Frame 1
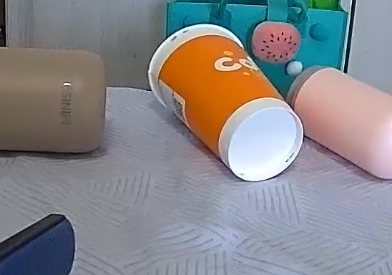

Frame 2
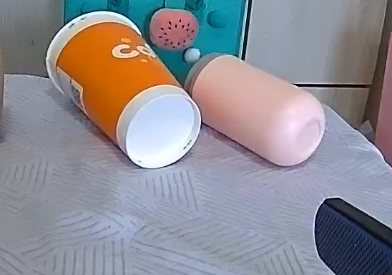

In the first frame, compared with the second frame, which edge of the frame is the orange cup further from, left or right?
left
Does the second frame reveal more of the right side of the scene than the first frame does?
yes
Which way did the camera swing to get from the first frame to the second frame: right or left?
right
